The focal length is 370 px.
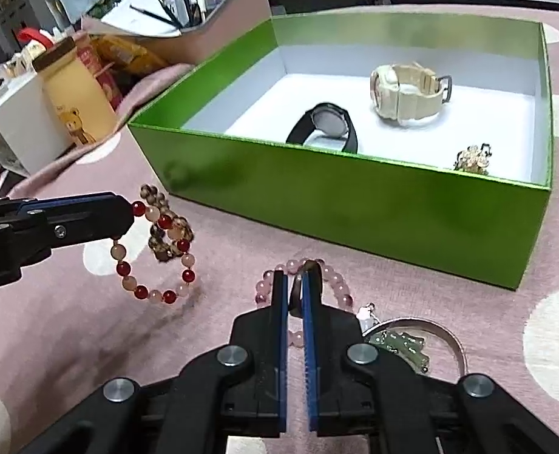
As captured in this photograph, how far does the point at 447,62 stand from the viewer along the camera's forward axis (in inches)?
11.25

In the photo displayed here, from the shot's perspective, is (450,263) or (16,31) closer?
(450,263)

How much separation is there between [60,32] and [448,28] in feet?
2.06

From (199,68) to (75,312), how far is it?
0.23 m

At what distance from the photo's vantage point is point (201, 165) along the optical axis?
23.9 cm

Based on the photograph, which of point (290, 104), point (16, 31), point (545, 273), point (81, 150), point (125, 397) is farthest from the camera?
point (16, 31)

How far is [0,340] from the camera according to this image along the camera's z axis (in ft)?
0.81

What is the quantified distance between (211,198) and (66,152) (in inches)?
12.78

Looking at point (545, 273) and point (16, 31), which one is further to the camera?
point (16, 31)

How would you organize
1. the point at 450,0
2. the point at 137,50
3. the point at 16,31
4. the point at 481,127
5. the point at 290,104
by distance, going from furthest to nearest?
1. the point at 16,31
2. the point at 450,0
3. the point at 137,50
4. the point at 290,104
5. the point at 481,127

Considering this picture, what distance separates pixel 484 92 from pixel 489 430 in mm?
307

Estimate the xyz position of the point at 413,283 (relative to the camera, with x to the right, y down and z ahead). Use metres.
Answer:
(0.072, 0.032, 0.193)

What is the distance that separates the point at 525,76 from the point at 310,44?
8.52 inches

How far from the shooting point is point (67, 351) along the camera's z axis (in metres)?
0.22

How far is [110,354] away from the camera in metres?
0.21

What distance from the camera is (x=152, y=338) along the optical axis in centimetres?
21.6

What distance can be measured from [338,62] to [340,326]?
0.32 meters

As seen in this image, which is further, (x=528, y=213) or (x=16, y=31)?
(x=16, y=31)

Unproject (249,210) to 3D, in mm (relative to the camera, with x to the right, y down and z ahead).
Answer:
(-20, -11, 251)

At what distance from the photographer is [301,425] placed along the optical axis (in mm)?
160

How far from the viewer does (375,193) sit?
170 mm

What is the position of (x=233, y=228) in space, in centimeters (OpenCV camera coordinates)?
(-3.2, 0.1, 26.2)

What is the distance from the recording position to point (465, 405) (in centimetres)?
6.4
